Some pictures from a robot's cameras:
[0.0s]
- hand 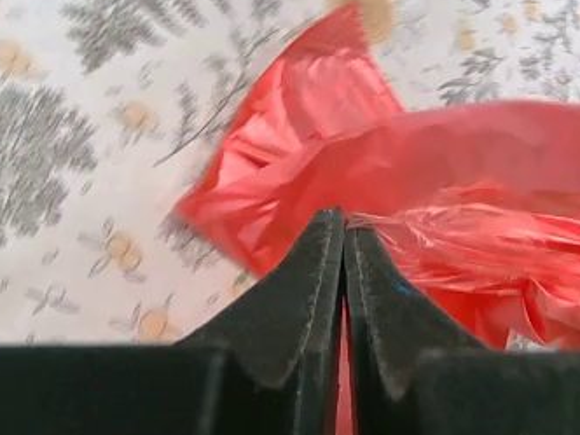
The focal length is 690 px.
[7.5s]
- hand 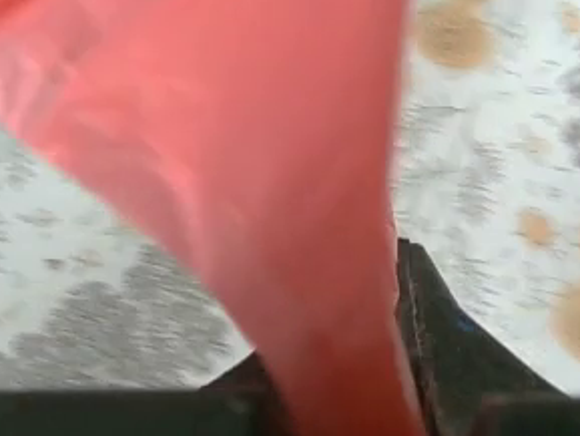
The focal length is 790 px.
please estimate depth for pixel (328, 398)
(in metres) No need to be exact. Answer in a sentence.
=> Pixel (328, 398) sits about 0.08 m away.
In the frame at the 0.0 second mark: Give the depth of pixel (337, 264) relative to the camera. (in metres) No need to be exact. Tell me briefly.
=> Close to 0.11 m.
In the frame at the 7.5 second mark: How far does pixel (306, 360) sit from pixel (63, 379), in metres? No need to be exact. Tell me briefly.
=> Around 0.27 m.
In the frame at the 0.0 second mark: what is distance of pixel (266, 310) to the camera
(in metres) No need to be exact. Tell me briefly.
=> 0.09 m from the camera.
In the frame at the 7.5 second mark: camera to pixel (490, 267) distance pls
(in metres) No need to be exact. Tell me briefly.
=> About 0.37 m.
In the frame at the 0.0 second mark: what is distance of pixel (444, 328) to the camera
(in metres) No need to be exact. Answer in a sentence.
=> That's 0.09 m.
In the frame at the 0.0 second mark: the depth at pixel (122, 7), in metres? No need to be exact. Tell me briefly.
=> Somewhere near 0.33 m.
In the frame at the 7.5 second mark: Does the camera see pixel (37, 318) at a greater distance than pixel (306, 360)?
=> yep
